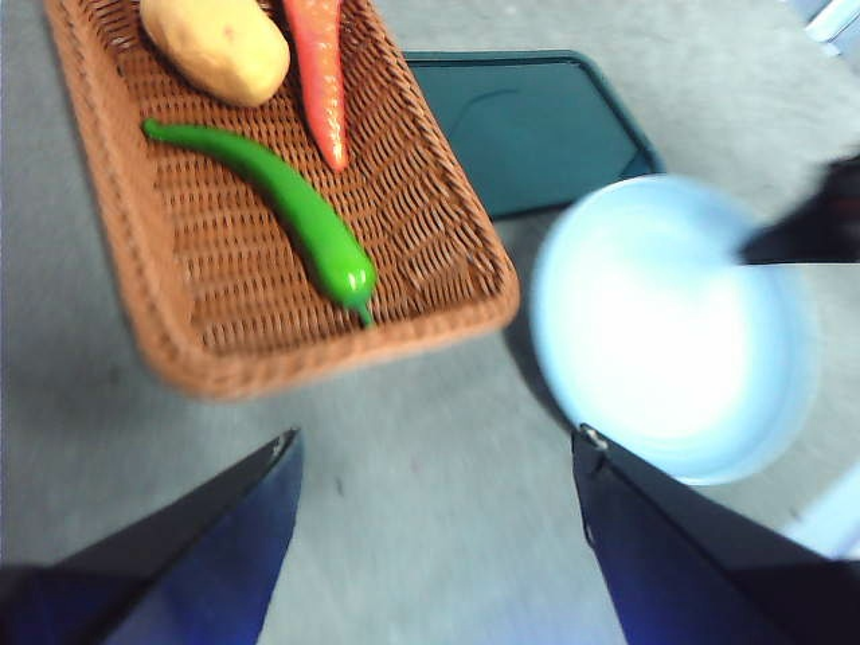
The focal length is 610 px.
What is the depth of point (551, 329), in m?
0.398
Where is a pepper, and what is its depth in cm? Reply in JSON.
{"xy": [285, 200], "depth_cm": 33.5}
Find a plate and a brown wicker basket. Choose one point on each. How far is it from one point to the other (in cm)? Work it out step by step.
Plate: at (672, 329), depth: about 44.7 cm
Brown wicker basket: at (135, 288), depth: about 25.6 cm
Gap across the image: about 29.7 cm
Depth gap = 44.7 - 25.6 = 19.1 cm
Straight-line distance = sqrt(gap across the image^2 + depth gap^2) = sqrt(29.7^2 + 19.1^2) = 35.3 cm
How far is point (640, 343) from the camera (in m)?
0.429
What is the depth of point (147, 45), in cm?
38.0
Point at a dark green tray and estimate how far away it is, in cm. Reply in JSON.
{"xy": [539, 126], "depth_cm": 50.5}
